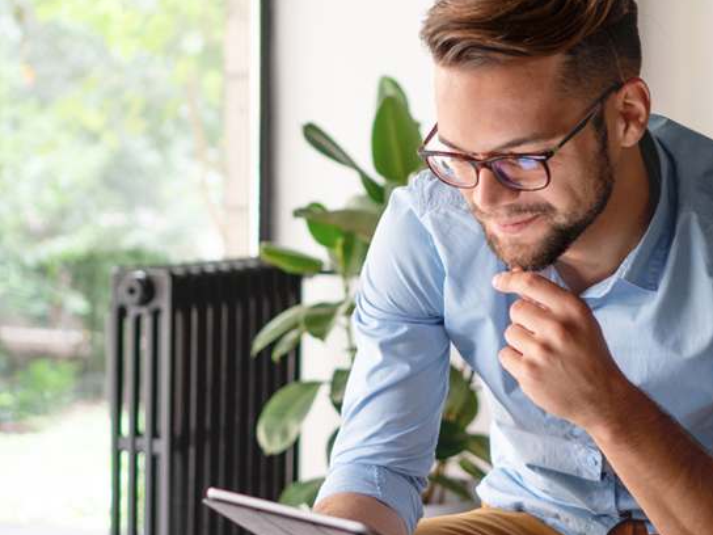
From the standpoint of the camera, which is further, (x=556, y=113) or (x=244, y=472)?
(x=244, y=472)

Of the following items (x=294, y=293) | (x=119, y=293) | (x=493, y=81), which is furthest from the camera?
(x=294, y=293)

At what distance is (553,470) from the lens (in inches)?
51.1

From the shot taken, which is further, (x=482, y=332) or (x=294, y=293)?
(x=294, y=293)

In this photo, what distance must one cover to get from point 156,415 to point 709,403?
1.29 meters

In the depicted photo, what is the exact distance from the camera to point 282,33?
111 inches

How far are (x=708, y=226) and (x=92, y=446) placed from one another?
2755mm

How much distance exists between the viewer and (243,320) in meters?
2.35

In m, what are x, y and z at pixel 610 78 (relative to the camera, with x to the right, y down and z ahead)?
(0.29, -0.22, 1.11)

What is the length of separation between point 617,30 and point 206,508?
153 cm

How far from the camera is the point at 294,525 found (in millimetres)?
857

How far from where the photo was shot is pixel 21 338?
348 centimetres

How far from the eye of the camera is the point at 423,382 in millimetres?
1276

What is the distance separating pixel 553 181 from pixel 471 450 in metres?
1.11

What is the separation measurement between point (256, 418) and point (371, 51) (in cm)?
103

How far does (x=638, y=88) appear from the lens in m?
1.13

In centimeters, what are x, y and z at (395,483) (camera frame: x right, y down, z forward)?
(5, 27, 122)

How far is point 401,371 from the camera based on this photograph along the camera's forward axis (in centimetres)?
126

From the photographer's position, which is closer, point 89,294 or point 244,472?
point 244,472

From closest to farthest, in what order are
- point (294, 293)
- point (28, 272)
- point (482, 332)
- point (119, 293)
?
1. point (482, 332)
2. point (119, 293)
3. point (294, 293)
4. point (28, 272)

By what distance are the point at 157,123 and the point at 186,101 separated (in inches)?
8.3

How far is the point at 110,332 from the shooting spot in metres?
2.13

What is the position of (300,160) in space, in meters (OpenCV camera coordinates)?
(-0.16, -0.30, 2.83)
